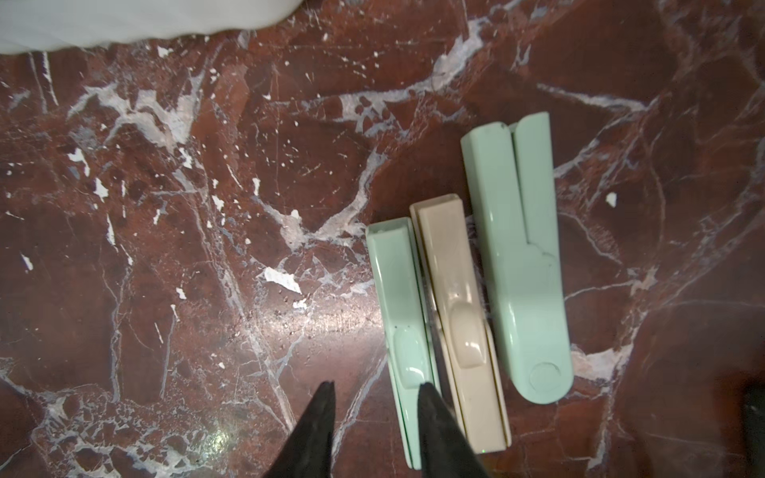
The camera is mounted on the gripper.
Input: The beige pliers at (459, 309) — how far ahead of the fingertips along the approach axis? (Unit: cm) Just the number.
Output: 4.8
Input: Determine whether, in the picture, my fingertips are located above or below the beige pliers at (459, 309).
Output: below
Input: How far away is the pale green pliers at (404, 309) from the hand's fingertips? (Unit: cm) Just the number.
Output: 5.1
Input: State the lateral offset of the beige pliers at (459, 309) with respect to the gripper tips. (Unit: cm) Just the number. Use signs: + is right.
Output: +4.3
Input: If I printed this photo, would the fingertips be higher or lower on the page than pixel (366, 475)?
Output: higher
